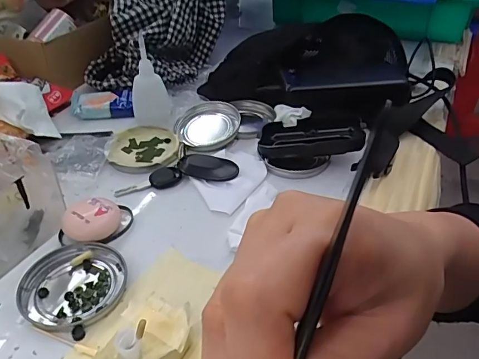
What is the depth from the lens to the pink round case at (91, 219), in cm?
37.0
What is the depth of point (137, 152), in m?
0.466
